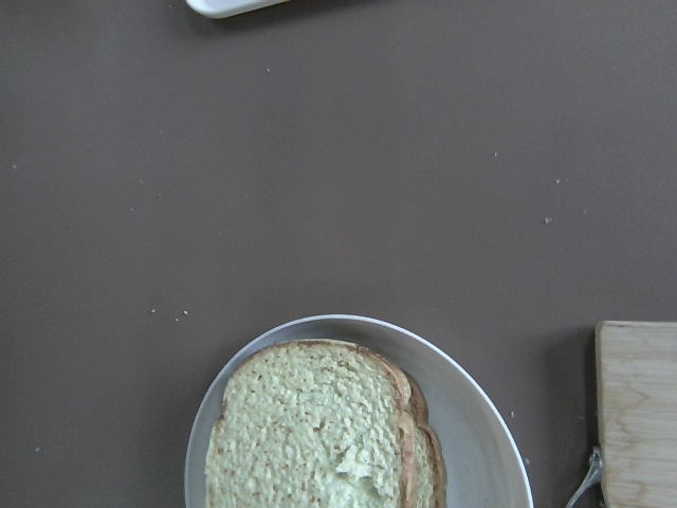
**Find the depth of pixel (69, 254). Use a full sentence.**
Along the camera's viewing axis, pixel (69, 254) is 15.3 in out.

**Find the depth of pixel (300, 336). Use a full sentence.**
Along the camera's viewing axis, pixel (300, 336) is 11.8 in out.

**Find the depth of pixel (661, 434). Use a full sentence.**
Along the camera's viewing axis, pixel (661, 434) is 9.0 in out.

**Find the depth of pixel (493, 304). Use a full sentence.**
Along the camera's viewing axis, pixel (493, 304) is 10.8 in out.

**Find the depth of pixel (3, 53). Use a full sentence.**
Along the camera's viewing axis, pixel (3, 53) is 17.4 in out.

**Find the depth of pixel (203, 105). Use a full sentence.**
Along the camera's viewing axis, pixel (203, 105) is 14.1 in out.

